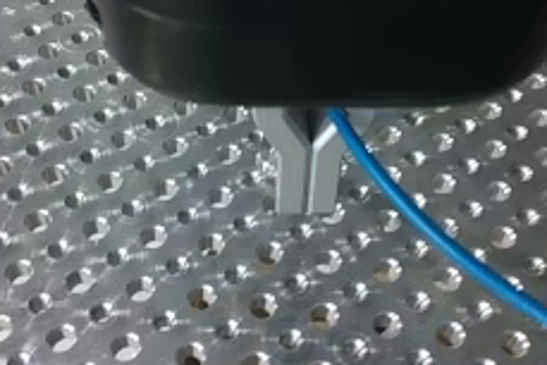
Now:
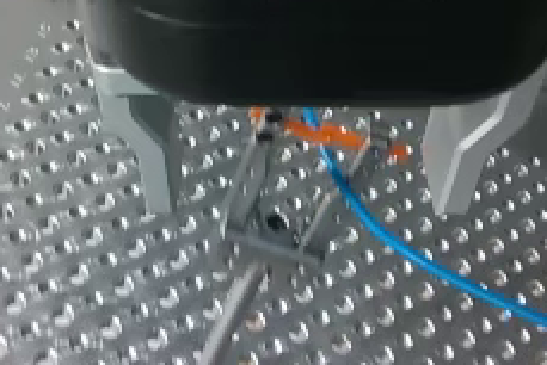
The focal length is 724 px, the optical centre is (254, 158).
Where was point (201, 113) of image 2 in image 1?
out of view
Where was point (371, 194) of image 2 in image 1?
out of view
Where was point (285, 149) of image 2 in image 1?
out of view
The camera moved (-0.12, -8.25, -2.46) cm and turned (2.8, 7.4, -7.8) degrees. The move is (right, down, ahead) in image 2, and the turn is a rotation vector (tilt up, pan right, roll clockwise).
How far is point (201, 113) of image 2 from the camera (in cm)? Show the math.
Same point in image 1: out of view, so can't triangulate
Estimated depth ≈ 39.4 cm
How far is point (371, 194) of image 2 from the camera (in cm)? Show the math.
Same point in image 1: out of view, so can't triangulate
Estimated depth ≈ 39.0 cm
